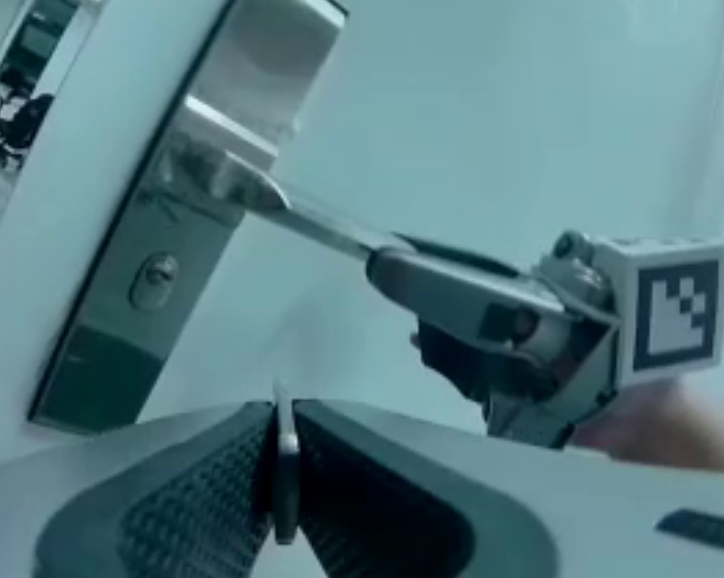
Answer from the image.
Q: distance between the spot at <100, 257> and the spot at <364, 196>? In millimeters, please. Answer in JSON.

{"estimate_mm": 187}

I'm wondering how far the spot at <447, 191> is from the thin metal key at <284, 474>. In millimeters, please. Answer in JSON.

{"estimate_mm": 292}

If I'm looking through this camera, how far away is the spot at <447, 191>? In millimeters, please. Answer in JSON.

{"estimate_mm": 349}

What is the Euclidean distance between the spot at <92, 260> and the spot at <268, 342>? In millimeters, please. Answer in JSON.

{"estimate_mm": 142}

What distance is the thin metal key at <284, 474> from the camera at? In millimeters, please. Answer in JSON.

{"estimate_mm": 105}

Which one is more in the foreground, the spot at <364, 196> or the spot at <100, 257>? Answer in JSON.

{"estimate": "spot at <100, 257>"}

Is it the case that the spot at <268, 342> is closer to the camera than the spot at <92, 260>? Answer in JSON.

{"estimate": false}

